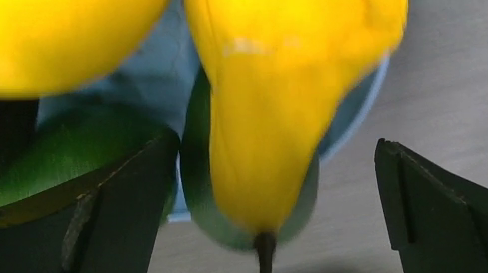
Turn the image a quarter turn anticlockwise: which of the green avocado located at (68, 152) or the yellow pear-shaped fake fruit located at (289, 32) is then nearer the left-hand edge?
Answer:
the yellow pear-shaped fake fruit
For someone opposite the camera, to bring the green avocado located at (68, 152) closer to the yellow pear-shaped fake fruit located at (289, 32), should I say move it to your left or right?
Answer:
left
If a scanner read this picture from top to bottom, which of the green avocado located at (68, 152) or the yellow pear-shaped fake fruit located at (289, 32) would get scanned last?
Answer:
the green avocado
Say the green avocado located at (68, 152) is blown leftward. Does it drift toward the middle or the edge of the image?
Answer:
the edge
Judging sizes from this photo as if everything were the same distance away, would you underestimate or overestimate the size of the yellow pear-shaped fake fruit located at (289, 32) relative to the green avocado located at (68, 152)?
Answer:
overestimate
